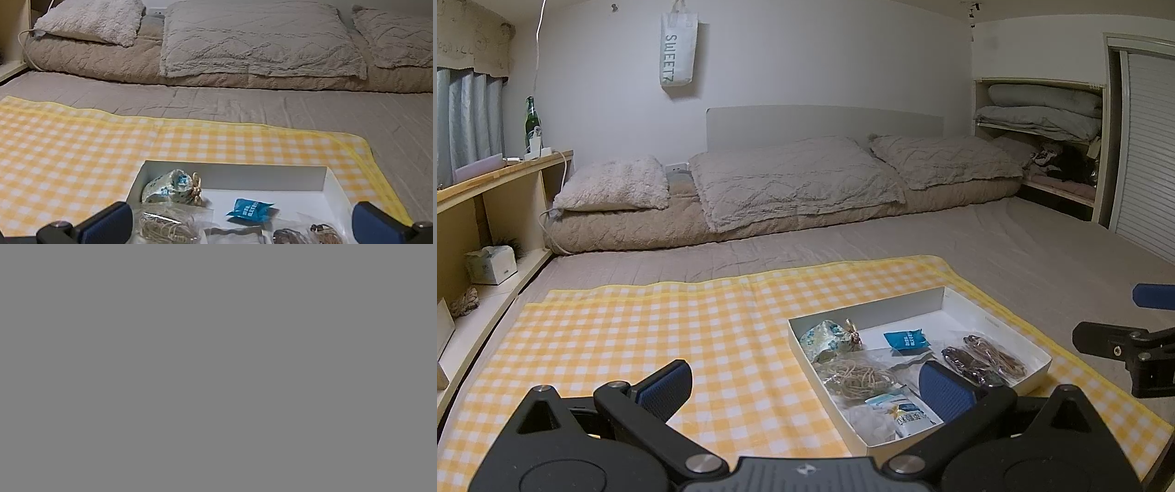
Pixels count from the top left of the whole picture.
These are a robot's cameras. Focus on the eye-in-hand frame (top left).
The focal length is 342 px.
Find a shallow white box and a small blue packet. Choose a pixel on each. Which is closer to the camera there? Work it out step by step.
Shallow white box: at (237, 175), depth ≈ 56.8 cm
Small blue packet: at (251, 209), depth ≈ 49.5 cm
Compare the depths: 49.5 < 56.8
Closer to the camera: small blue packet
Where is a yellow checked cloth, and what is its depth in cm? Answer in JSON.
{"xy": [54, 159], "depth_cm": 60.1}
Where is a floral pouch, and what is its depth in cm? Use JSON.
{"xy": [169, 184], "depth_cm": 49.5}
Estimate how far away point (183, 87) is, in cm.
107.7
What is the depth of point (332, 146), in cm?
74.8
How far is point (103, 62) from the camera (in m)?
1.044
